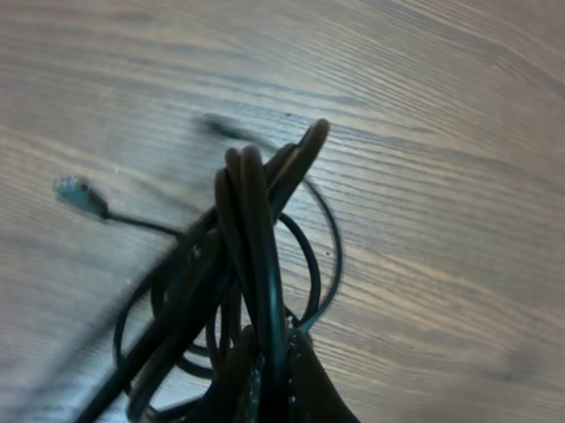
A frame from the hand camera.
The image puts pixel column 509, row 169 at a depth of 14 inches.
Measured from the camera, pixel column 18, row 347 is 11 inches away.
From pixel column 121, row 310 to pixel column 18, row 347 it is 3 inches.
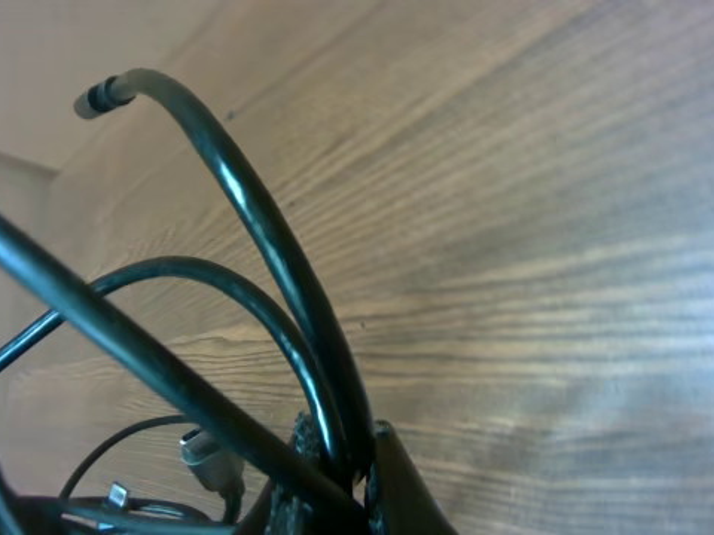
The image puts pixel column 206, row 345 at a depth of 16 inches.
Measured from the camera, pixel column 228, row 80 is 19 inches away.
From pixel column 14, row 214 to pixel column 421, row 116 it is 37 inches.
